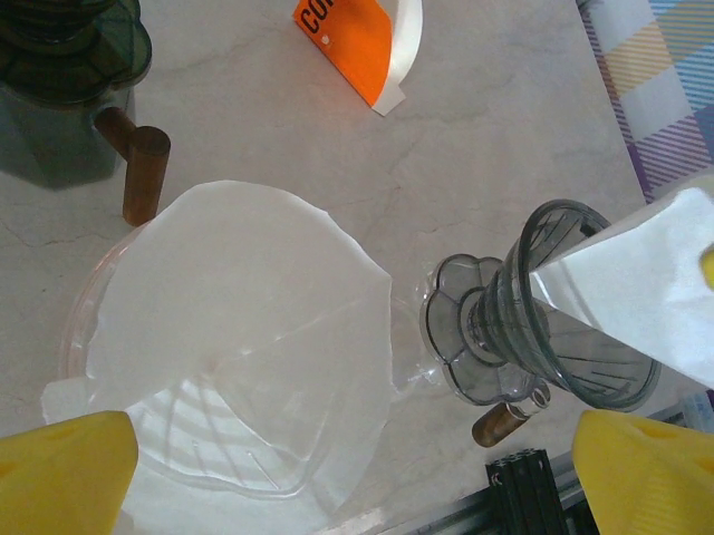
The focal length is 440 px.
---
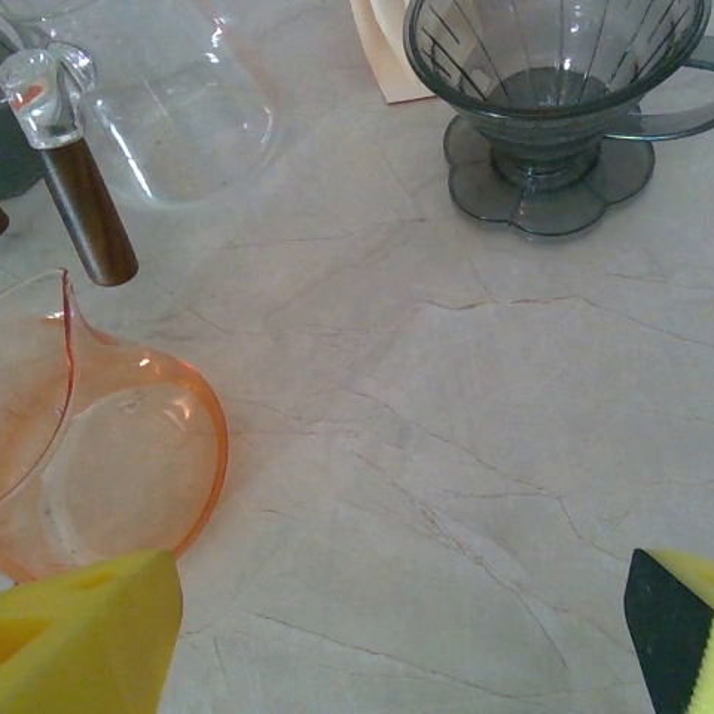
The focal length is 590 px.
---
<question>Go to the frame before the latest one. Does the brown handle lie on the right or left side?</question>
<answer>Right</answer>
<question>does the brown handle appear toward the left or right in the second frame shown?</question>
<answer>Left</answer>
